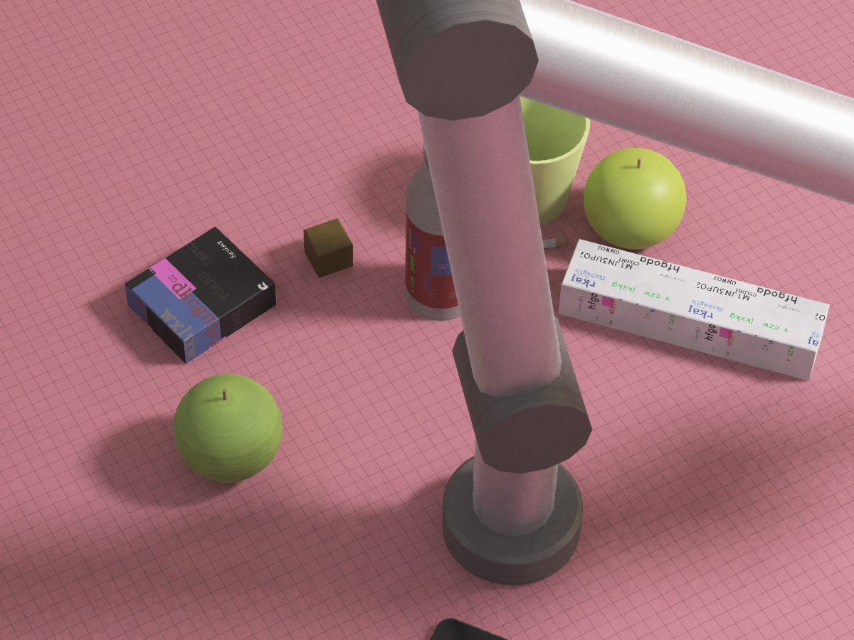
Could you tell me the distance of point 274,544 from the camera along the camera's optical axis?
66.33 inches

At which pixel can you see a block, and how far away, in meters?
(328, 247), 1.811 meters

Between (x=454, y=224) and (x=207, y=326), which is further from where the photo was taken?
(x=207, y=326)

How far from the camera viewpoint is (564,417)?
5.008 ft

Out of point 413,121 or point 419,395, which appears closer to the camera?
point 419,395

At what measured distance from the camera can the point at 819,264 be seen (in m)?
1.843

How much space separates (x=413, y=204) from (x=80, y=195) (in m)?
0.303

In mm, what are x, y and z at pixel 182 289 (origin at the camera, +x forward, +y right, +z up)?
(1785, -180, 23)

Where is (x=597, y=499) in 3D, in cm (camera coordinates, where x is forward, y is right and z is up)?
(171.1, 12.0, -12.7)

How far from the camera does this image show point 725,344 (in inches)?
69.84

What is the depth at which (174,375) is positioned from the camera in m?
1.772

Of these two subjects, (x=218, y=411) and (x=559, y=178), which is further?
(x=559, y=178)

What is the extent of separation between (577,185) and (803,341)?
9.41 inches

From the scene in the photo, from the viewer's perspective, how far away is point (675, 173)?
5.959ft

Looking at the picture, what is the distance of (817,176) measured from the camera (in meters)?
1.346

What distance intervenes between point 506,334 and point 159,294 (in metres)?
0.401

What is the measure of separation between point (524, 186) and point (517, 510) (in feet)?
1.057

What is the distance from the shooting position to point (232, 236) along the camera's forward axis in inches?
72.94
